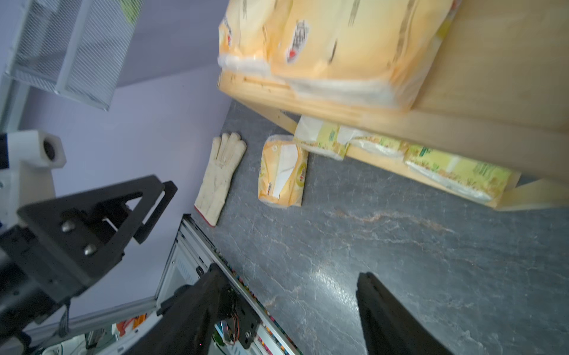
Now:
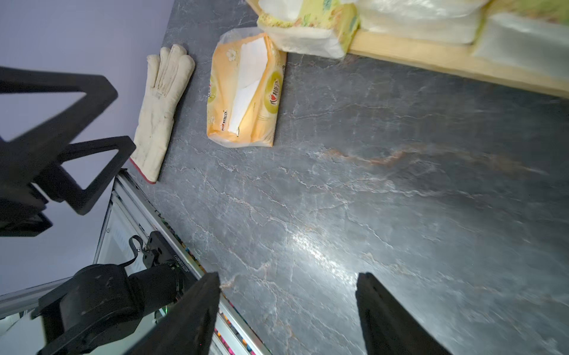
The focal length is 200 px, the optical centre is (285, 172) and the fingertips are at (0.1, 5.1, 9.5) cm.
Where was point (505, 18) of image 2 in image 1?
[410, 163]
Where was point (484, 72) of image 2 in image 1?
[414, 177]
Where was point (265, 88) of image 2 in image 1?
[297, 173]
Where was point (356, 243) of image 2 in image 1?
[356, 272]
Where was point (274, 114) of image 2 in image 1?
[302, 187]
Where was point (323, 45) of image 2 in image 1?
[330, 155]
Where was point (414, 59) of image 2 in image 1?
[380, 165]
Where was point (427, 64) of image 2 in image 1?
[387, 169]
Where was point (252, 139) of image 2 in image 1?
[289, 203]
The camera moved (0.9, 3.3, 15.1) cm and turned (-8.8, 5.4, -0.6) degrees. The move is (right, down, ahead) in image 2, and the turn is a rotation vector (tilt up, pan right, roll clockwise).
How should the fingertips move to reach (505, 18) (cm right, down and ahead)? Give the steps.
In image 1: (410, 163)
Lens distortion: small
Corrected for the turn = (410, 163) rotated by (8.8, -5.4, 0.6) degrees = (387, 134)
Parallax in x = 387 - 505 = -118 px
Pixels from centre = 387 - 285 = 102 px
Depth = (focal length * move right - pixels from centre * move ahead) / parallax = (200 * 0.9 - 102 * 15.1) / (-118) = (180 - 1540.2) / (-118) = -1360.2 / (-118) = 11.5 cm
Right of the camera ≈ 12.7 cm
Down from the camera ≈ -8.3 cm
From the fingertips = (right, down, depth) - fingertips = (12.7, -8.3, 11.5) - (0.1, 5.1, 9.5) = (12.6, -13.4, 2.0) cm
Between the fingers? no
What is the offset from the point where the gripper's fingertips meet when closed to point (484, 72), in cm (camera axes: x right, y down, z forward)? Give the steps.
In image 1: (414, 177)
Lens distortion: small
Corrected for the turn = (414, 177) rotated by (8.8, -5.4, 0.6) degrees = (390, 148)
Parallax in x = 390 - 484 = -94 px
Pixels from centre = 390 - 285 = 105 px
Depth = (focal length * move right - pixels from centre * move ahead) / parallax = (200 * 0.9 - 105 * 15.1) / (-94) = (180 - 1585.5) / (-94) = -1405.5 / (-94) = 15.0 cm
Right of the camera ≈ 15.0 cm
Down from the camera ≈ -7.0 cm
From the fingertips = (right, down, depth) - fingertips = (15.0, -7.0, 15.0) - (0.1, 5.1, 9.5) = (14.9, -12.1, 5.5) cm
Between the fingers? no
